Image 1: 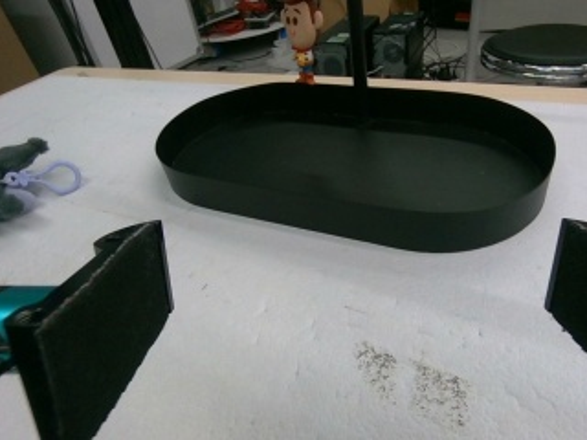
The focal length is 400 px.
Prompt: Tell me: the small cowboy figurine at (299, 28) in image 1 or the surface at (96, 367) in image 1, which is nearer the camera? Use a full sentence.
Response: Between the surface at (96, 367) in image 1 and the small cowboy figurine at (299, 28) in image 1, the nearer to the camera turns out to be the surface at (96, 367) in image 1.

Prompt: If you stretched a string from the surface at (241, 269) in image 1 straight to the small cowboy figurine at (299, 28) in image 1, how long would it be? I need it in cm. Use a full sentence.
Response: The 3D distance between the surface at (241, 269) in image 1 and the small cowboy figurine at (299, 28) in image 1 comes to 16.8 cm.

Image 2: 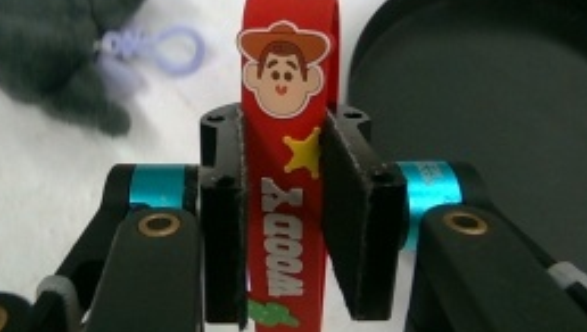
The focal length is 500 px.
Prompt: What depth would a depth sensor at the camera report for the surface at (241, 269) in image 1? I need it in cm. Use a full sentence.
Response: The scene depth at the surface at (241, 269) in image 1 is 24.1 cm.

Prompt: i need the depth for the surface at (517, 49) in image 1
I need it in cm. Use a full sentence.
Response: Judging by eye, the surface at (517, 49) in image 1 is 91.7 cm from the camera.

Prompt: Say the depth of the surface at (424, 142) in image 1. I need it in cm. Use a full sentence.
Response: The photo places the surface at (424, 142) in image 1 at a depth of 31.6 cm.

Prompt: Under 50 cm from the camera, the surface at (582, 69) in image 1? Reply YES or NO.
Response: NO.

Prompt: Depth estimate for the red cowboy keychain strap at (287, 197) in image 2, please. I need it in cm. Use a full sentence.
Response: Looking through the camera, the red cowboy keychain strap at (287, 197) in image 2 is about 11.3 cm away.

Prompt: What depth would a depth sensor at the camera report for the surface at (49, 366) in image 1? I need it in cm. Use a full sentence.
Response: The z-distance from the camera to the surface at (49, 366) in image 1 is 5.6 cm.

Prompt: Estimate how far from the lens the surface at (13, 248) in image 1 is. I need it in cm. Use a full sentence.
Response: Looking through the camera, the surface at (13, 248) in image 1 is about 29.6 cm away.

